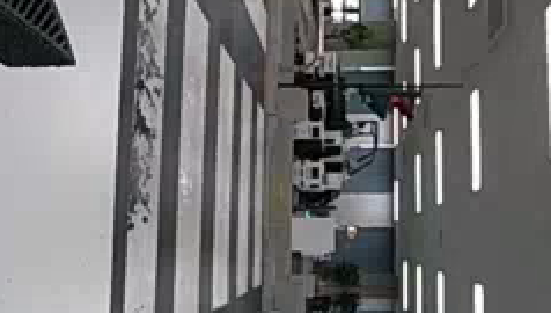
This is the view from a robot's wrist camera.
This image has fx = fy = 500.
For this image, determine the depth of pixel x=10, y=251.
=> 16.9 in.
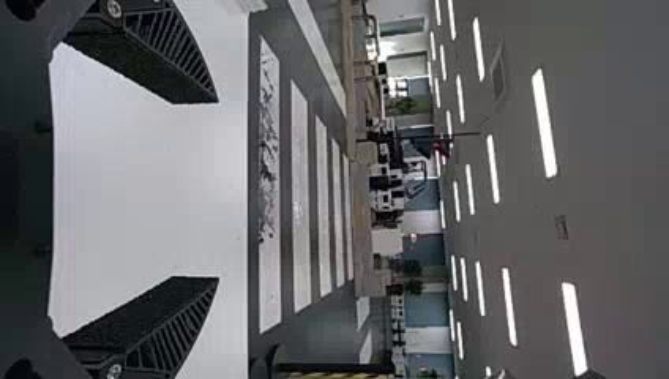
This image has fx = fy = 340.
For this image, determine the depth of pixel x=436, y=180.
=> 542.2 in.
